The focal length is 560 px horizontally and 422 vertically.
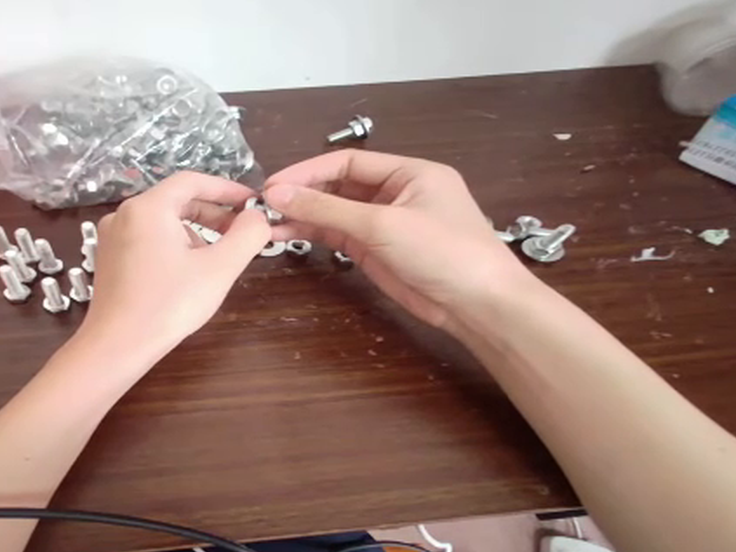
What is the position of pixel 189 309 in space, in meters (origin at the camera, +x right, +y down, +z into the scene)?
(-0.066, 0.016, 0.209)

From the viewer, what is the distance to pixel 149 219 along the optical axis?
21.4 centimetres

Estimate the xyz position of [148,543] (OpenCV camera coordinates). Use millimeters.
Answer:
(-80, 139, 192)

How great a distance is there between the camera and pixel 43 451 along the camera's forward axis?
16.1cm

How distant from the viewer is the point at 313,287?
0.315 metres

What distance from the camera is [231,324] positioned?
11.02 inches

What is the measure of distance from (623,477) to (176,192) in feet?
0.727

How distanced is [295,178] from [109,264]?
0.104 m

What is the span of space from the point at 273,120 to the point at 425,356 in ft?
0.824

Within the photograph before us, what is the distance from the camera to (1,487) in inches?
5.89

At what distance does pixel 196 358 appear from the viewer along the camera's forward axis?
259 millimetres

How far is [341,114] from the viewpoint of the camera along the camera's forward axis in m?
0.444

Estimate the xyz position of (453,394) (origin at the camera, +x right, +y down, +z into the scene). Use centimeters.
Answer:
(3.7, 7.4, 28.7)

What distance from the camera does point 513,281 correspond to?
0.802 ft

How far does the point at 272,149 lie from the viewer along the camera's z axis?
0.390 metres
